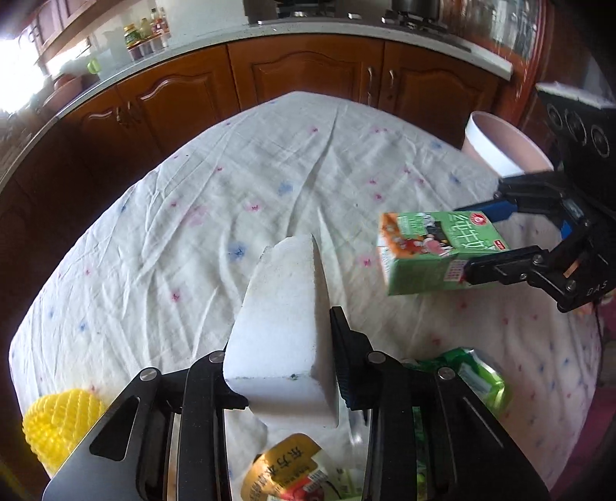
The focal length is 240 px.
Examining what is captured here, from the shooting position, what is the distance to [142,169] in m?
0.875

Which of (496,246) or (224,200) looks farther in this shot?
(224,200)

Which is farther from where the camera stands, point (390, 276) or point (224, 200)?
point (224, 200)

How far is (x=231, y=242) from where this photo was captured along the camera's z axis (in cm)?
18.2

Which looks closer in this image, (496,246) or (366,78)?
(496,246)

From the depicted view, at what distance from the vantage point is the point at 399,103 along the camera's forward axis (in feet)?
2.009

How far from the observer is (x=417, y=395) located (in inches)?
2.43

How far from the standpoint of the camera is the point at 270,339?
6.6 cm

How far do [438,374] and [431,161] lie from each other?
24.1 cm

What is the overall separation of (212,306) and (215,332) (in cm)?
1.9

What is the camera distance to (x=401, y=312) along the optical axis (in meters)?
0.147

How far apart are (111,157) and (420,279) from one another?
1.225 meters

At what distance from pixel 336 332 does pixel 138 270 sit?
0.176 m

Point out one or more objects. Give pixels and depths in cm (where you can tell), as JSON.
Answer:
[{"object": "white flowered cloth", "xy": [269, 173], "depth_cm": 22.1}, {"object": "green milk carton", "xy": [435, 251], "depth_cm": 11.6}, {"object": "white foam block", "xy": [280, 308], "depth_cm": 7.7}, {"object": "yellow foam net", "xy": [57, 424]}, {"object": "orange-yellow pouch", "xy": [285, 474]}, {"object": "pink bin", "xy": [496, 142]}]

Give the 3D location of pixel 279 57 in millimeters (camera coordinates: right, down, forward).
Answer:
(-50, -564, 511)

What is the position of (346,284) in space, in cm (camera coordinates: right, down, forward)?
(3.4, 2.1, 16.0)

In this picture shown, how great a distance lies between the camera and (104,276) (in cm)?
17.3

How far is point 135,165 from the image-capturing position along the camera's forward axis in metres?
0.844
